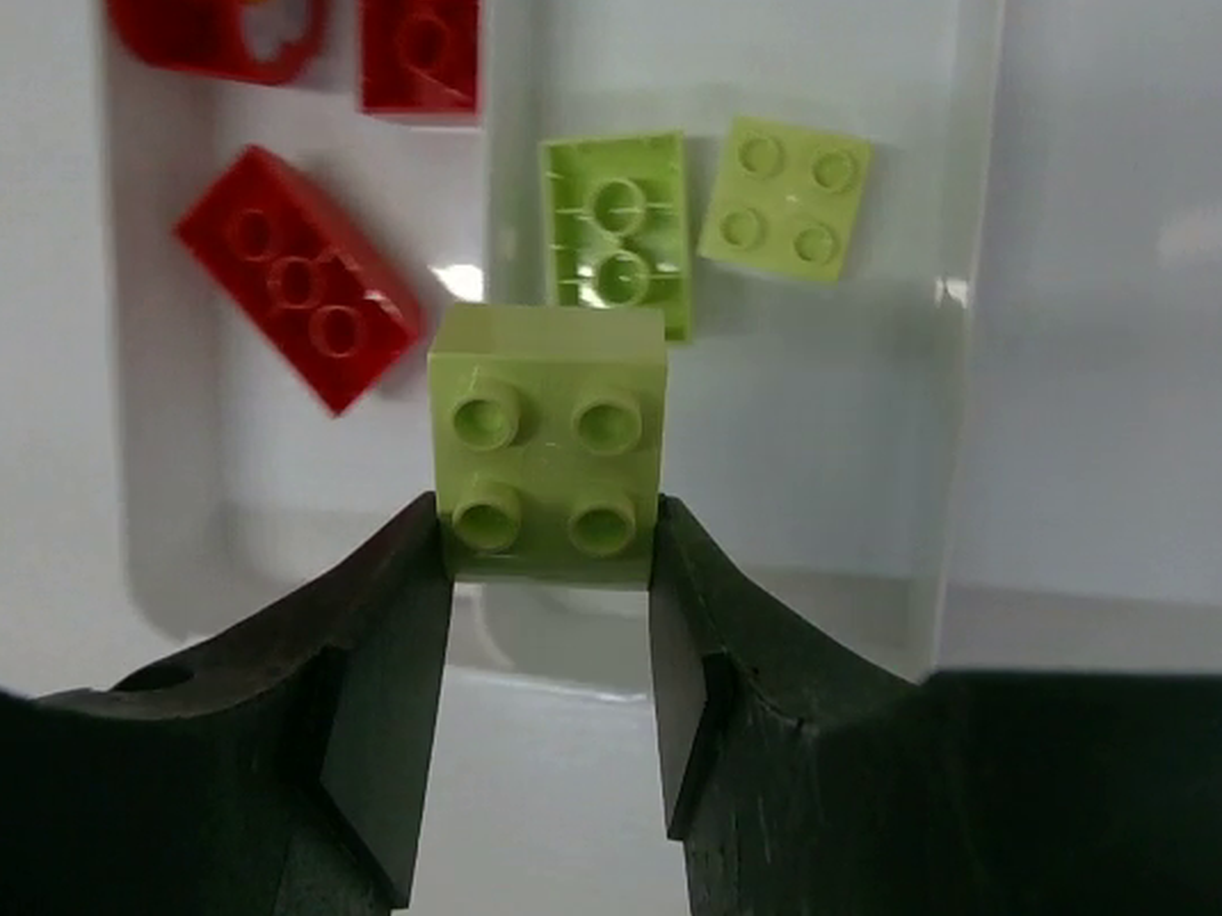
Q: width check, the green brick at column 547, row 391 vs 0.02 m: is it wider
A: Yes
